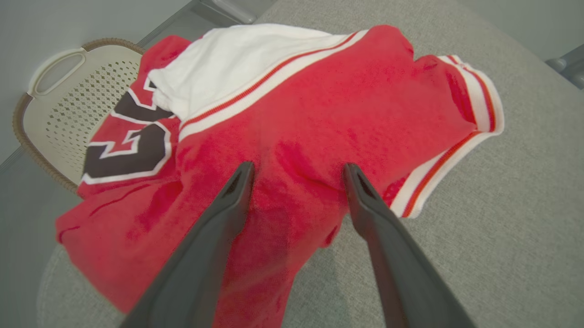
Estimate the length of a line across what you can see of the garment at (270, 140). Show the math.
Physical span ≈ 21.7 cm
Endpoints: (94, 284), (402, 35)
Span in pixels = √((402 - 94)² + (284 - 35)²) = 396 px
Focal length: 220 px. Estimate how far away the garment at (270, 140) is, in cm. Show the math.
Distance = focal length × physical span / span in pixels = 220 × 21.7 / 396 = 12.1 cm
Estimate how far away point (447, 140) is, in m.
0.116
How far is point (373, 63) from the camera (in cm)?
13.5
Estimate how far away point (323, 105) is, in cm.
11.6
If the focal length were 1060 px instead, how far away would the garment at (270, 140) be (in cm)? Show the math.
Distance = focal length × physical span / span in pixels = 1060 × 21.7 / 396 = 58.1 cm
